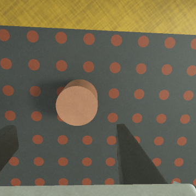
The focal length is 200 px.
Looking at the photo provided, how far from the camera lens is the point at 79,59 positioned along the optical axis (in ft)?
0.84

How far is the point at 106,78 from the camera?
26.3cm

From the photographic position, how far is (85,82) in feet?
0.83

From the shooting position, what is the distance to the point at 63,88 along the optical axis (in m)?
0.27

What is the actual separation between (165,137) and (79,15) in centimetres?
19.7

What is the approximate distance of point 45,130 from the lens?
0.28 meters

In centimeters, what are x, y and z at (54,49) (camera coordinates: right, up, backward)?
(-5.3, 5.9, -25.4)

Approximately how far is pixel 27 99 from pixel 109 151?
0.432 ft

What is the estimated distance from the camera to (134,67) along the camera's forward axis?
10.24 inches

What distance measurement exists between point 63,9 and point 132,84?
0.408ft

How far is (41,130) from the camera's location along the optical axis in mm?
281

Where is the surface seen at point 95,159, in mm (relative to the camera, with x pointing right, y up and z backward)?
(-3, -87, -292)

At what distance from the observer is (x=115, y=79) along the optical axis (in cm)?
26.4

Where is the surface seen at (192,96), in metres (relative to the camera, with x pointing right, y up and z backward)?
(0.129, 0.002, -0.270)

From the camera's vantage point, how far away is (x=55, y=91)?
26.7cm
